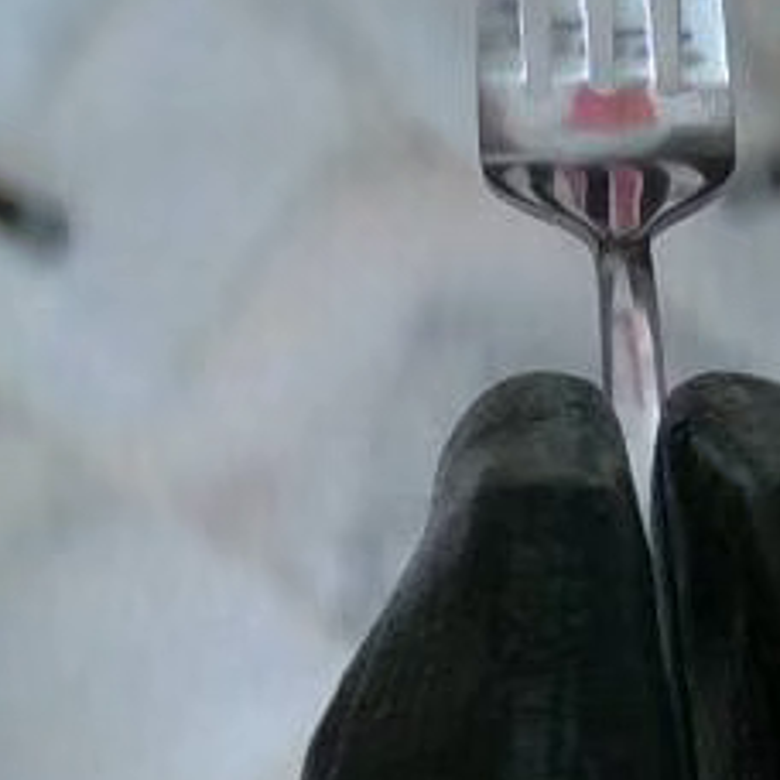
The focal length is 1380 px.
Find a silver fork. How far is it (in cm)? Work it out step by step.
Pixel: (610, 155)
Opposite edges: (479, 128), (731, 116)
Size in the image = √((731 − 479)² + (128 − 116)²) = 252 px
Physical size ≈ 2.3 cm
Depth = focal length × physical size / size in the image = 1380 × 2.3 / 252 = 12.6 cm
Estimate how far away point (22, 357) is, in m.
0.72
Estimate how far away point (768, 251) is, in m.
0.79
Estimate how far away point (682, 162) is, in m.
0.12
